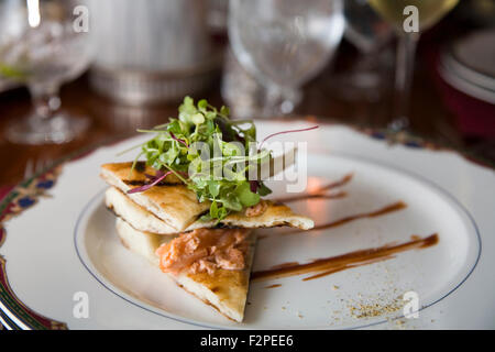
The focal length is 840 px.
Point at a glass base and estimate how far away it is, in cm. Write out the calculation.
Location: (46, 130)
Edges: (6, 133), (88, 125)
Size in the image = √((88 − 6)² + (133 − 125)²) = 82 px
True size ≈ 6.8 cm
Distance from the camera = focal length × true size / size in the image = 840 × 6.8 / 82 = 69.7 cm
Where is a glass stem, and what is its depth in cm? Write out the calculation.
Location: (404, 80)
Edges: (398, 130), (408, 34)
Size in the image = √((408 − 398)² + (130 − 34)²) = 97 px
True size ≈ 7.6 cm
Distance from the camera = focal length × true size / size in the image = 840 × 7.6 / 97 = 65.8 cm
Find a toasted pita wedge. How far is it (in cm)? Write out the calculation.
Location: (231, 220)
Edges: (108, 207), (312, 222)
Size in the image = √((312 − 108)² + (222 − 207)²) = 205 px
True size ≈ 12.2 cm
Distance from the camera = focal length × true size / size in the image = 840 × 12.2 / 205 = 50.0 cm
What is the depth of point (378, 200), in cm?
56.2
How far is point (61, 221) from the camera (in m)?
0.517
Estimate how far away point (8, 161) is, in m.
0.640
